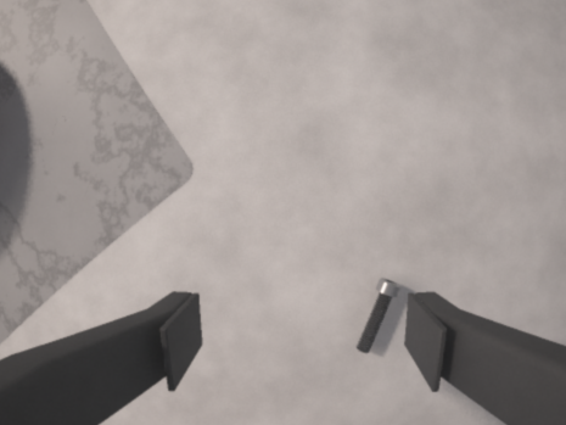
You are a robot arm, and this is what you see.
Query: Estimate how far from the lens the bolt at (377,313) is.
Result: 23.2 centimetres.
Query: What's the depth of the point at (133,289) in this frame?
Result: 24.8 centimetres.
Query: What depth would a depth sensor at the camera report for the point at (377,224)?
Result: 24.0 centimetres.
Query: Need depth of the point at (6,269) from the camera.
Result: 25.2 centimetres.
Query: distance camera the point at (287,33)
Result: 23.5 centimetres.
